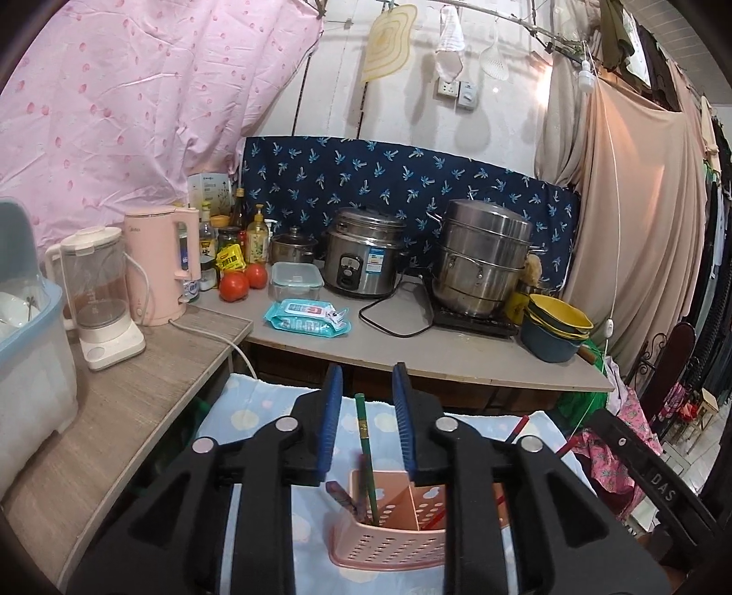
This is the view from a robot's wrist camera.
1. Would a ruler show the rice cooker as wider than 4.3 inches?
yes
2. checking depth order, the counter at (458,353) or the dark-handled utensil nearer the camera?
the dark-handled utensil
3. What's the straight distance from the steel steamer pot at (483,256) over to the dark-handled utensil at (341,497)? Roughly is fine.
28 inches
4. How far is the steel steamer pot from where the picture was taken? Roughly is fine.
28 inches
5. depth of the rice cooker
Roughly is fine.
33 inches
